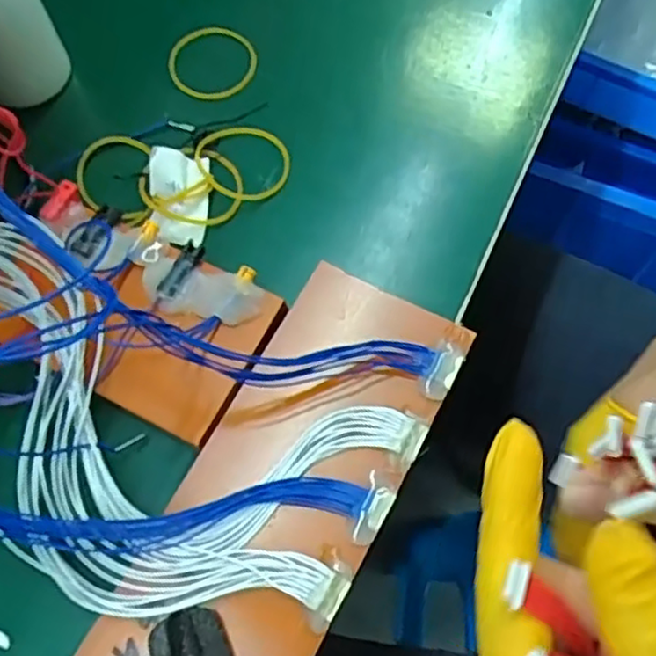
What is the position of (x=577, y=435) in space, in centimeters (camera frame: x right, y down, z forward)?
(9.1, 3.9, 25.5)

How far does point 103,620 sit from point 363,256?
0.592 feet

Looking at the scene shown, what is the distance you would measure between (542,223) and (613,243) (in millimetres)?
73

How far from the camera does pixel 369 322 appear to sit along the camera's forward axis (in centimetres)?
29.2

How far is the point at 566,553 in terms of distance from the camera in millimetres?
254

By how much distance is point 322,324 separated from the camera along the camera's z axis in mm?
294

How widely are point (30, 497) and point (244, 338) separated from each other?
0.331ft

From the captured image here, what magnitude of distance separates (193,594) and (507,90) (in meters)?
0.273

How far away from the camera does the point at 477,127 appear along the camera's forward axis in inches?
13.50

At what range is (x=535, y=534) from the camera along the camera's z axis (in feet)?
0.664

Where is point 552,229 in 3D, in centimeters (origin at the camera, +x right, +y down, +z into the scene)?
(23.1, -10.2, 72.0)

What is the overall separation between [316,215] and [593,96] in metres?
0.461

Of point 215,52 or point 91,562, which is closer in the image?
point 91,562

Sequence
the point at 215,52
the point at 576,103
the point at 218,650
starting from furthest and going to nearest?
the point at 576,103 > the point at 215,52 > the point at 218,650

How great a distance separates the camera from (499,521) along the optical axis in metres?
0.203

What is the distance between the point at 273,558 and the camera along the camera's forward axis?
25.2cm

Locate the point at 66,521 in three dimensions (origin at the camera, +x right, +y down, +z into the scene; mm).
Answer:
(-96, 71, 258)

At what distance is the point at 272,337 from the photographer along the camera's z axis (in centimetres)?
29.3

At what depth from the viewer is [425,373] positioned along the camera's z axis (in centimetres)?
27.8

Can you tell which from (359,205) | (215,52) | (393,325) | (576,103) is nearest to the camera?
(393,325)

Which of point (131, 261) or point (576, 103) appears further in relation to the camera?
point (576, 103)

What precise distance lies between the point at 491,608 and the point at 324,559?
76 millimetres

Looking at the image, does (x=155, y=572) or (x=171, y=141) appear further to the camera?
(x=171, y=141)
